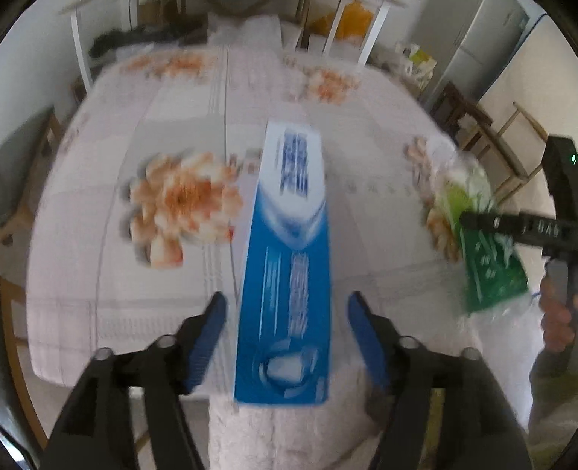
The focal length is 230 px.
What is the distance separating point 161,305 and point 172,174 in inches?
4.50

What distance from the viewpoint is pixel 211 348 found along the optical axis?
0.284 ft

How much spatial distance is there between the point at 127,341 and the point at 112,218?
0.325ft

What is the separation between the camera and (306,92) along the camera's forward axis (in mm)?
302

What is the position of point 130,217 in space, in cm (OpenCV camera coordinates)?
(-12.7, -1.5, 15.6)

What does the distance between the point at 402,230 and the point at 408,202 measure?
0.145 ft

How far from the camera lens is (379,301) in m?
0.17

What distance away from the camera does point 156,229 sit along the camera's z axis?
15.7 centimetres

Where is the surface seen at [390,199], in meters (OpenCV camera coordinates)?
(0.104, -0.037, 0.222)

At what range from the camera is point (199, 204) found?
0.575 feet

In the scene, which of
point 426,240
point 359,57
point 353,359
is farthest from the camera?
point 359,57

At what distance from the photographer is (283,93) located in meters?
0.29

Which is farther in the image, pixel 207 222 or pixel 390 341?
pixel 207 222

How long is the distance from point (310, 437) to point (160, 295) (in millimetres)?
140

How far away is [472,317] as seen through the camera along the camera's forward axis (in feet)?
0.58

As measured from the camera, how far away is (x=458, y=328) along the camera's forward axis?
16.8cm

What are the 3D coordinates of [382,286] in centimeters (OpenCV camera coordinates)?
(7.5, 4.0, 17.2)

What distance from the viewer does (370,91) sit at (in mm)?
362

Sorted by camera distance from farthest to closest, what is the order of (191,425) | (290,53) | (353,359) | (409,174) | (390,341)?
(290,53) → (409,174) → (353,359) → (191,425) → (390,341)

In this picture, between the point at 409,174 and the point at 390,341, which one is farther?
the point at 409,174

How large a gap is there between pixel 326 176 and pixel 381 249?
8.6 cm

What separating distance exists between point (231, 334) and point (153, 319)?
5.4cm

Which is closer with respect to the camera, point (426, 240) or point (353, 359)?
point (353, 359)
